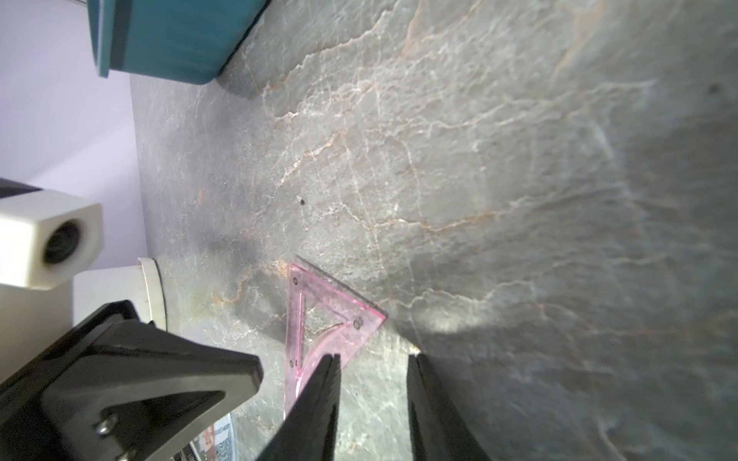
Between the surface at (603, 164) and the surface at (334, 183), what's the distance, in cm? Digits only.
9.6
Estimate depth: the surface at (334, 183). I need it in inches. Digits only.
4.9
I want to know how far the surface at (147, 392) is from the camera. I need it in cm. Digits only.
11.5
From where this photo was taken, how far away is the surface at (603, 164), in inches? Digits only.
2.4
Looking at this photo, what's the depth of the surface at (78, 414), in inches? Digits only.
4.2
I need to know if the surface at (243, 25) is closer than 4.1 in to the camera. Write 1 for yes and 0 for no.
0
